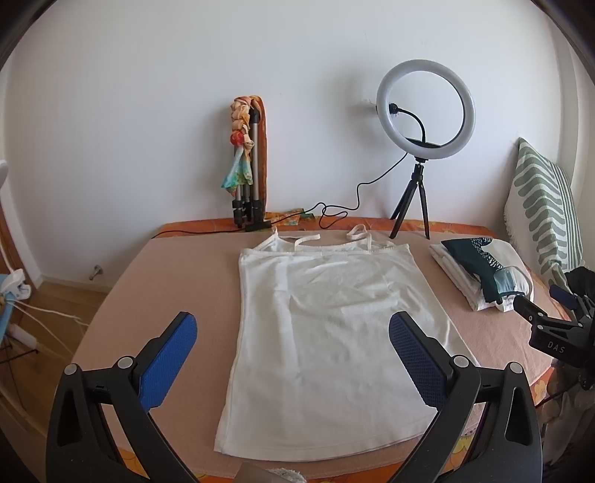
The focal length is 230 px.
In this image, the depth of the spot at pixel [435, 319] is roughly 32.5 cm.
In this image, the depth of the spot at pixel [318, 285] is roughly 40.4 cm.
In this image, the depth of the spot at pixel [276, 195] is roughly 62.8 cm.
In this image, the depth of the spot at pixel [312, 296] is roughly 38.1 cm.
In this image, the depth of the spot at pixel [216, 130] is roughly 51.7 cm.
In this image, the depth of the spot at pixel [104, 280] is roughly 78.7 cm.
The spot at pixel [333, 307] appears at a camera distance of 35.9 cm.
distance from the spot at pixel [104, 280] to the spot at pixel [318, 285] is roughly 100.8 cm
